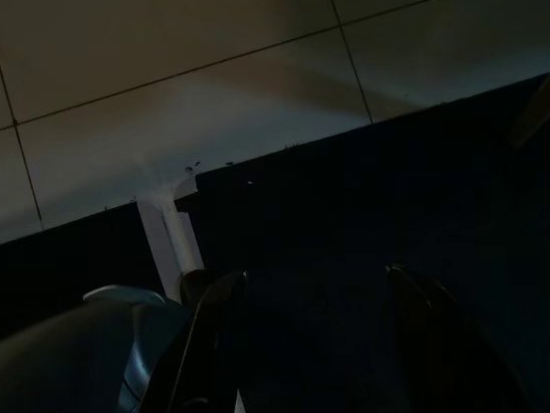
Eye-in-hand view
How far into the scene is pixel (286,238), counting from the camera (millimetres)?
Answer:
Around 571 millimetres
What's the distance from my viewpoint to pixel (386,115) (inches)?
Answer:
Around 23.2 inches
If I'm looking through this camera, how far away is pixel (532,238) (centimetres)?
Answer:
Around 56.1 centimetres
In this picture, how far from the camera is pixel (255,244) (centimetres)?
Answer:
Around 57.2 centimetres
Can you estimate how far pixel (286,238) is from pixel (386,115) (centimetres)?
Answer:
Around 23.1 centimetres
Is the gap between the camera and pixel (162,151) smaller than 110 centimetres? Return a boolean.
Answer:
True
